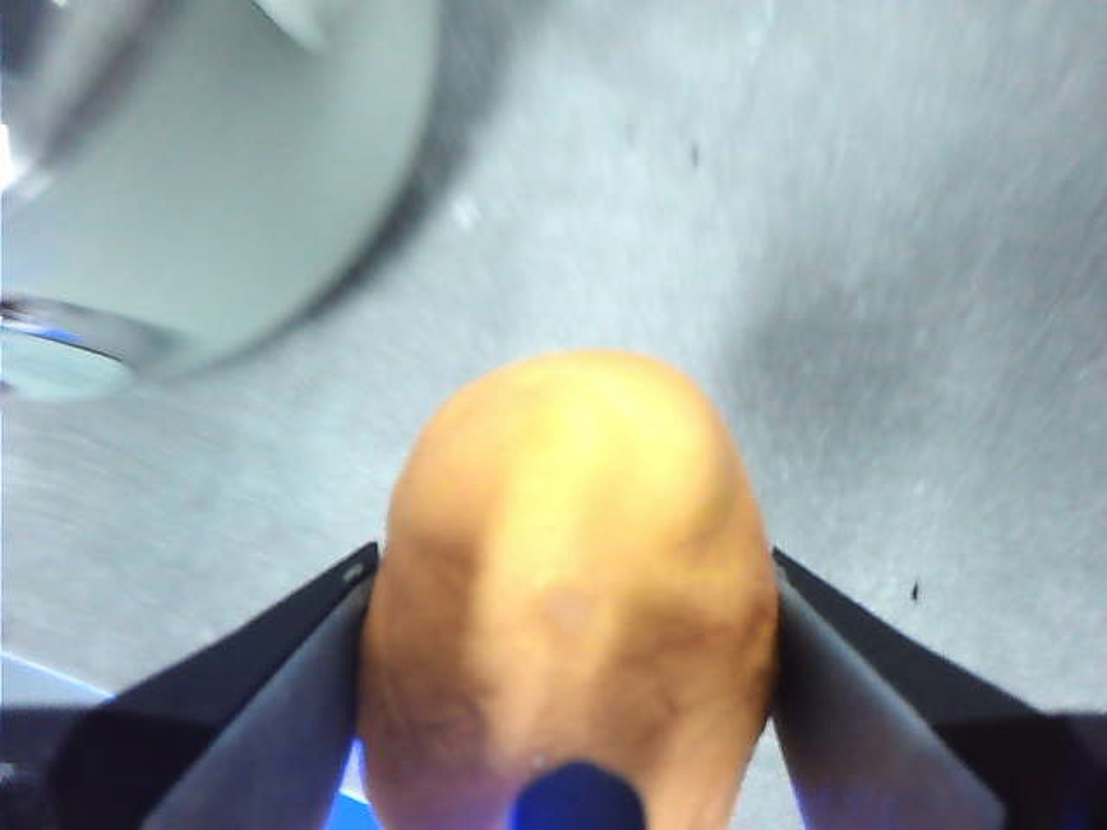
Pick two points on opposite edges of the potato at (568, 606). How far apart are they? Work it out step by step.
Physical size ≈ 5.3 cm
Edge pixels: (568, 351), (568, 761)
Size in pixels = 761 - 351 = 410 px
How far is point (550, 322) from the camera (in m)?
0.288
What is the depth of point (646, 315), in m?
0.281
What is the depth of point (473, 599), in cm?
8.8
